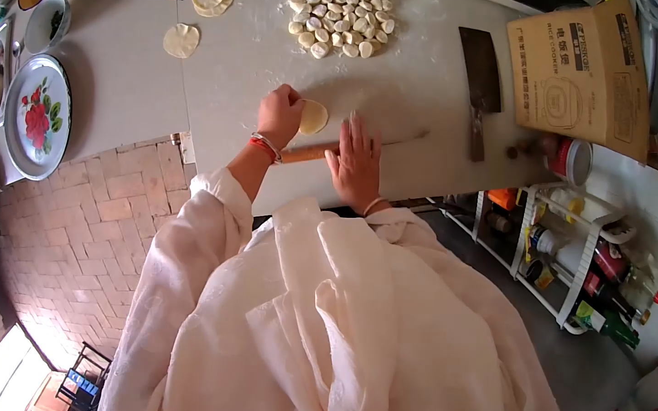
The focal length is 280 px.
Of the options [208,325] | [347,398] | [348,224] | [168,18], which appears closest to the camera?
[347,398]

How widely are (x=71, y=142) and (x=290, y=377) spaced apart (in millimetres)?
666

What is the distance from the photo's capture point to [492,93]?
52.4cm

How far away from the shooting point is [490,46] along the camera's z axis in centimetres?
49.3

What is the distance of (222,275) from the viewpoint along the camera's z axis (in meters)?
0.229

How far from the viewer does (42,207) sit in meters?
1.121

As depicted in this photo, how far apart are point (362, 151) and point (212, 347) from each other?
40.8cm

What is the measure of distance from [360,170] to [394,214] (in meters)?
0.099

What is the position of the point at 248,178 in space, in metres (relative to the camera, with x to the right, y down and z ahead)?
(-0.108, -0.037, 0.370)

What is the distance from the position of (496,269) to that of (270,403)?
0.856 m

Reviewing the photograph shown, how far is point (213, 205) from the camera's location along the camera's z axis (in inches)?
12.98

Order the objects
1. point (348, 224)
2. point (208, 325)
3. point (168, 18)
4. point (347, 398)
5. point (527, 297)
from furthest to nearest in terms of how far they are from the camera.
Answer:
1. point (527, 297)
2. point (168, 18)
3. point (348, 224)
4. point (208, 325)
5. point (347, 398)

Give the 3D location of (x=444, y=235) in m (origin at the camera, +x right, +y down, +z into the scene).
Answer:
(0.511, 0.127, 1.156)

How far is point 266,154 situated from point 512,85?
0.591 metres

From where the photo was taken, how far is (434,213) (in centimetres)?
122.3

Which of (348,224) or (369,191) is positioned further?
(369,191)

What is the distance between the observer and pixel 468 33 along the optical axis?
0.476m

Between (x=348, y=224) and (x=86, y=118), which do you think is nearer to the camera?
(x=348, y=224)

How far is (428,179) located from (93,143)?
742 millimetres

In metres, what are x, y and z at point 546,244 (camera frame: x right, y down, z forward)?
(0.597, 0.101, 0.584)

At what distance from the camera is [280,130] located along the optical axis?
0.404 meters

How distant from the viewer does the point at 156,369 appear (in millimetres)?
155
